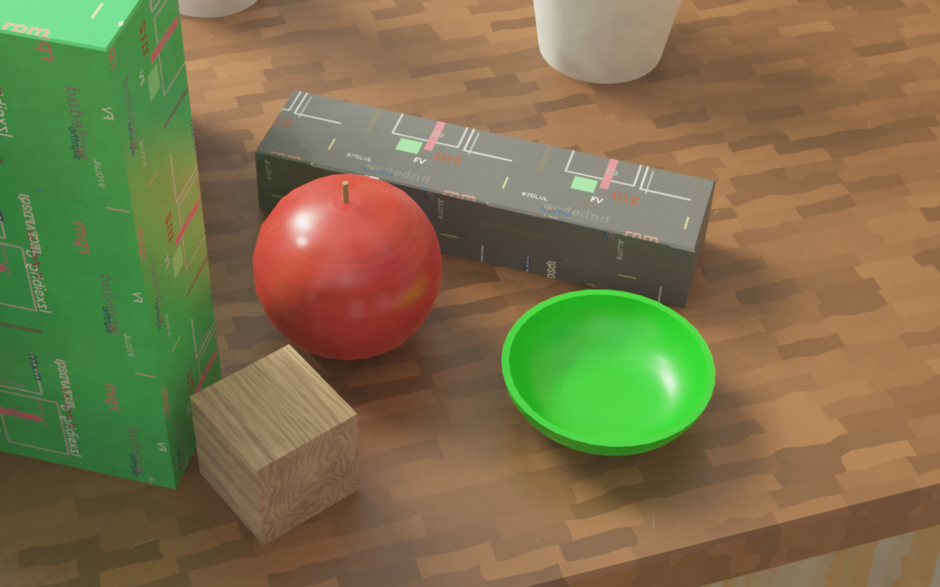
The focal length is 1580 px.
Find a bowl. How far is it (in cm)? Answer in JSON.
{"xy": [607, 371], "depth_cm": 68.3}
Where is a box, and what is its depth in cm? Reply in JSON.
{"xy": [504, 195], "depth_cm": 71.3}
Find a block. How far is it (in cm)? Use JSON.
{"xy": [276, 443], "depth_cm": 59.4}
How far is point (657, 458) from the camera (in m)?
0.66
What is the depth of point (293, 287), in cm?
64.3
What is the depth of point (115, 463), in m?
0.63
